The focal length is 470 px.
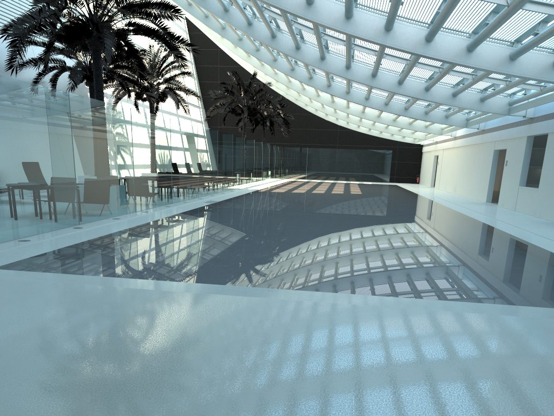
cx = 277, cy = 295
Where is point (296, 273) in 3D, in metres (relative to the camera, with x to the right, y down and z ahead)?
(0.28, -0.32, 6.67)

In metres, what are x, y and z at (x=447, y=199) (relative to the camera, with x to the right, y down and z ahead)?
(8.03, -4.54, 22.27)

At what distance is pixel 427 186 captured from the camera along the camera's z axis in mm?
35913

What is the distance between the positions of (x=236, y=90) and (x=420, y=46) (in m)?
20.9

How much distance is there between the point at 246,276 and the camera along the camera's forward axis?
638 cm

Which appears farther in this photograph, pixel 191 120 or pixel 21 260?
pixel 191 120

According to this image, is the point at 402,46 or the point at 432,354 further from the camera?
the point at 402,46

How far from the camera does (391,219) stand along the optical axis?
13.7 metres

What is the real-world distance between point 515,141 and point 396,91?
5158 millimetres

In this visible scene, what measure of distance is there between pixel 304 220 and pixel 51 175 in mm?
6322

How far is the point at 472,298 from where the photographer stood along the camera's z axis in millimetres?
5711

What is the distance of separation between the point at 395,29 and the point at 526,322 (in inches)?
346

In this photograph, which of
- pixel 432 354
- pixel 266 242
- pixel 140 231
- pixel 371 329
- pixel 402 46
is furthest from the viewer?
pixel 402 46

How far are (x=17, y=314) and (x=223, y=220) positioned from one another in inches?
316

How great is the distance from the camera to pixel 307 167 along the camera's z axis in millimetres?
40513

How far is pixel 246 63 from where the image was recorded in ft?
112

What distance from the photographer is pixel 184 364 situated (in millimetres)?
3484

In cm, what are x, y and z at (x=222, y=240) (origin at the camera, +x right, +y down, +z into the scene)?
(-107, -108, 918)

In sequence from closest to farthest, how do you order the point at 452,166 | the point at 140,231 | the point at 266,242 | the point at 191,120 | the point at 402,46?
1. the point at 266,242
2. the point at 140,231
3. the point at 402,46
4. the point at 452,166
5. the point at 191,120

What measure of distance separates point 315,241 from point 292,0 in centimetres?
597

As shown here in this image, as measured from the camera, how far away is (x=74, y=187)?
32.4ft

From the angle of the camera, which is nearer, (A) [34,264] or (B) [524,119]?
(A) [34,264]

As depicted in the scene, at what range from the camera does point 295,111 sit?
40679 millimetres
